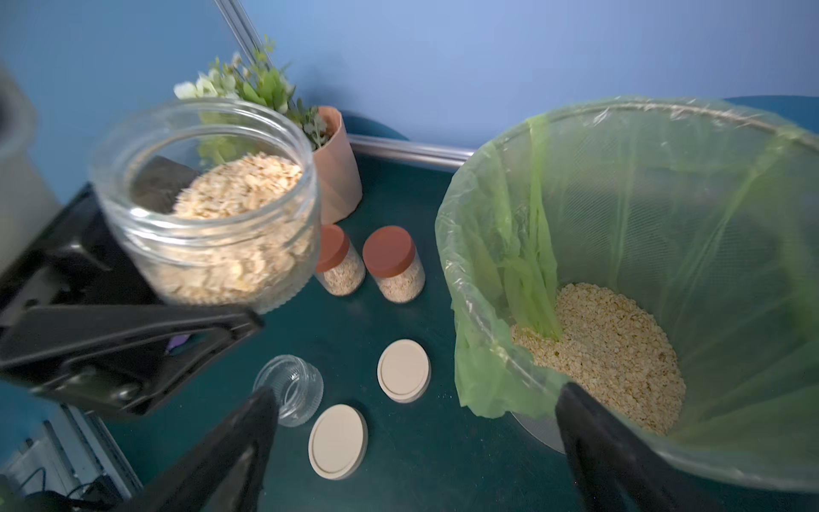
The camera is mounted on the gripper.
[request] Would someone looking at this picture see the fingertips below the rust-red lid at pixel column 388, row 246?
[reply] Yes.
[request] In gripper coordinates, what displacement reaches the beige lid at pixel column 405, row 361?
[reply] Using the gripper's own axes, the move from the fingertips to the beige lid at pixel column 405, row 361 is 10 millimeters to the left, 265 millimeters down and 253 millimeters forward.
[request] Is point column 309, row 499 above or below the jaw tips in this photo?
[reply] In the photo, point column 309, row 499 is below the jaw tips.
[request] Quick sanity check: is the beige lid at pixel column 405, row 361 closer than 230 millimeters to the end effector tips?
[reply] no
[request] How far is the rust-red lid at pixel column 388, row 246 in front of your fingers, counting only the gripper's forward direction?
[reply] Still 337 millimeters.
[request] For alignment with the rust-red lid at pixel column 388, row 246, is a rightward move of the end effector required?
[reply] no
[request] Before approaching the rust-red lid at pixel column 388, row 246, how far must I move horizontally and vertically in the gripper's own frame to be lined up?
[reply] The gripper should go 38 millimeters to the left and 123 millimeters down.
